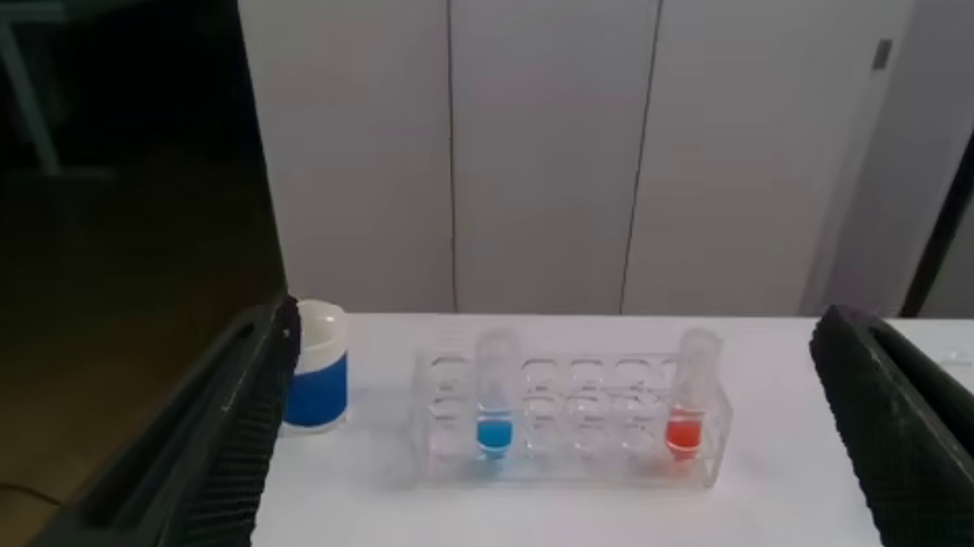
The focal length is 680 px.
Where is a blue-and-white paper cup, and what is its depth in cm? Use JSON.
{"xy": [318, 397], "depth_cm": 54.8}
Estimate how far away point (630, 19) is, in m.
1.268
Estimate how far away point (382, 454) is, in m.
0.554
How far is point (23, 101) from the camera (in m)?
2.925
